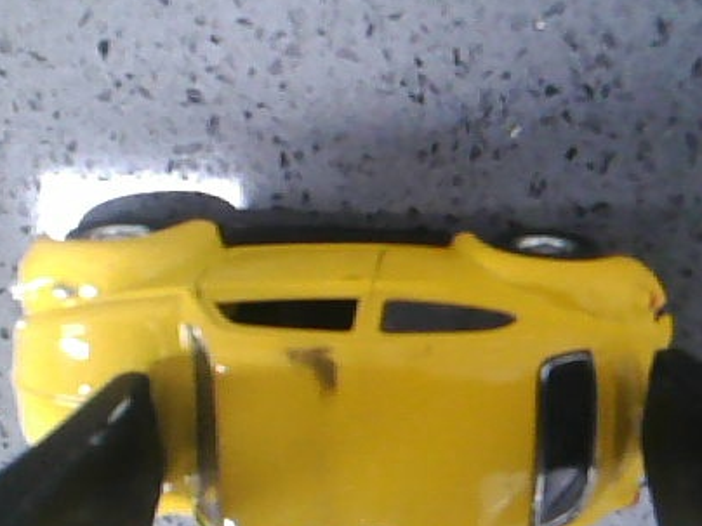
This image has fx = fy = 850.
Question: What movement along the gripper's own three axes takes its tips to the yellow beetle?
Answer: 4 mm to the left / 7 mm up / 4 mm back.

